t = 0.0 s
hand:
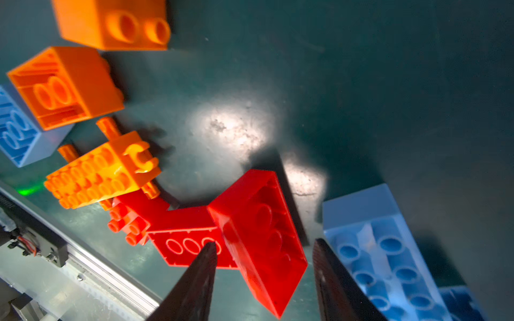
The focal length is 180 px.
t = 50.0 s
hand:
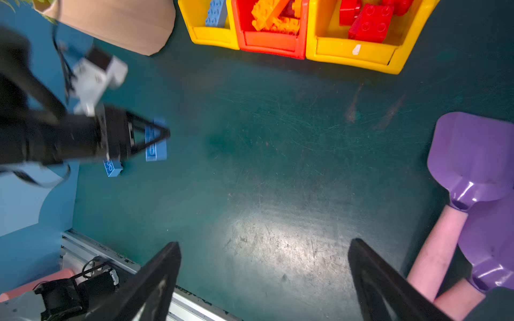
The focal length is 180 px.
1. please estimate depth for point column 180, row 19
42.6 cm
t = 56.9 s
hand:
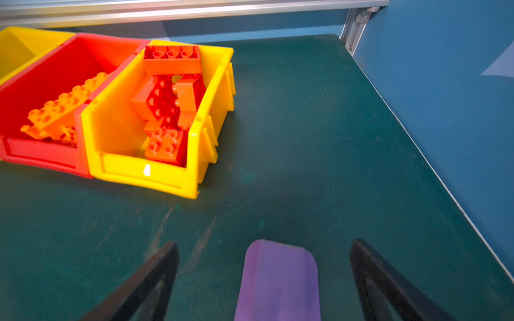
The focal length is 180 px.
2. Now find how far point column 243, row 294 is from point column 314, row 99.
27.0 cm
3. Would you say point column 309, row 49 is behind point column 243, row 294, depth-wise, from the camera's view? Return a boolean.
true
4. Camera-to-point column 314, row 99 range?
30.5 cm
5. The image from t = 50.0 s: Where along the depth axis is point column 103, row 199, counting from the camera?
51.0 cm
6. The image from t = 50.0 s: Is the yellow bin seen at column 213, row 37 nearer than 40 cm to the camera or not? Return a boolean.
true
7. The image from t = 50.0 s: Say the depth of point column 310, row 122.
28.3 cm
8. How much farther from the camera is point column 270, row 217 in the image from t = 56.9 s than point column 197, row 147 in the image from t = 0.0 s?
9.0 cm
